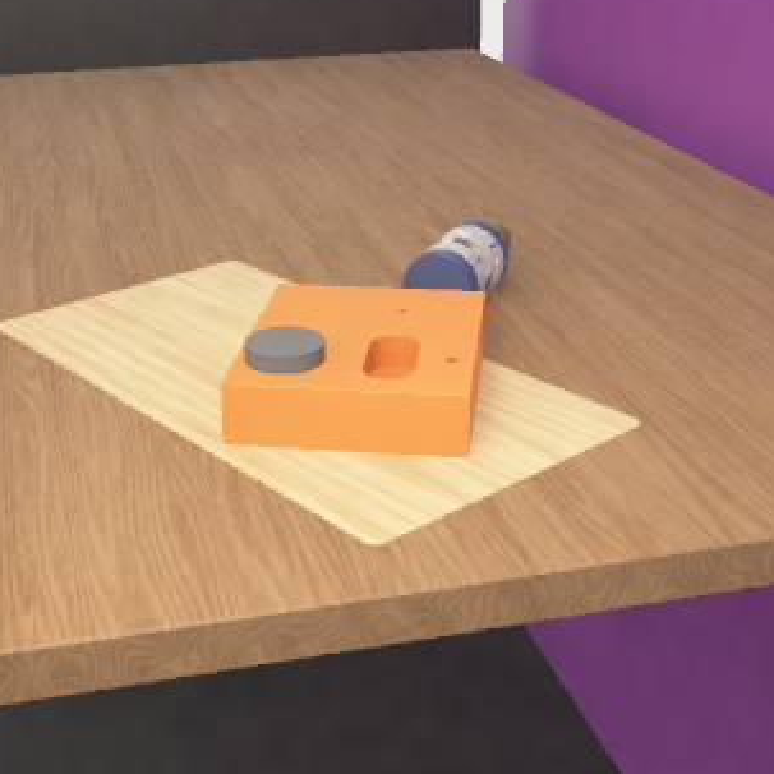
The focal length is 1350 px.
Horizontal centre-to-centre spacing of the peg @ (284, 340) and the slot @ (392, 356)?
6.1 cm
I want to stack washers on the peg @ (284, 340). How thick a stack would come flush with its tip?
1.1 cm
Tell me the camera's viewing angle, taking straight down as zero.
66°
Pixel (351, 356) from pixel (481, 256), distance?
19.2 cm
